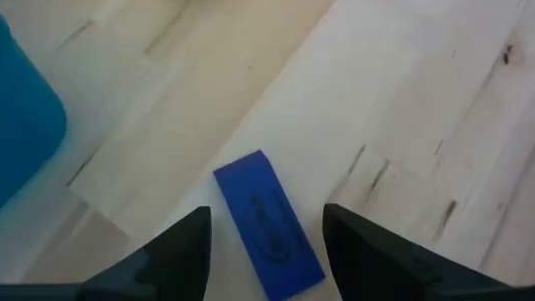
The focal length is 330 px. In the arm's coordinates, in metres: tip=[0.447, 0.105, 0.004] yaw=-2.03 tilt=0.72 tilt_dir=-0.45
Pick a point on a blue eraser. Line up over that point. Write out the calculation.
Blue eraser: pixel (270, 228)
Spot straight below the gripper: (265, 221)
Error right in the image ≈ 0.002 m
Error up in the image ≈ -0.002 m
Image right, in the arm's axes = (cos(yaw), sin(yaw)) = (cos(-2.03), sin(-2.03)) = (-0.443, -0.896)
Image up, in the arm's axes = (-sin(yaw), cos(yaw)) = (0.896, -0.443)
Move = error right × image right + error up × image up = 0.002 × (-0.443, -0.896) + (-0.002) × (0.896, -0.443) = (-0.003, -0.001) m
Target = tip + move = (0.447, 0.105) + (-0.003, -0.001) = (0.444, 0.104) m
Distance to move = √((-0.003)² + (-0.001)²) = 0.003 m
Lined up to begin with (within 0.02 m)? 0.003 < 0.02, so yes
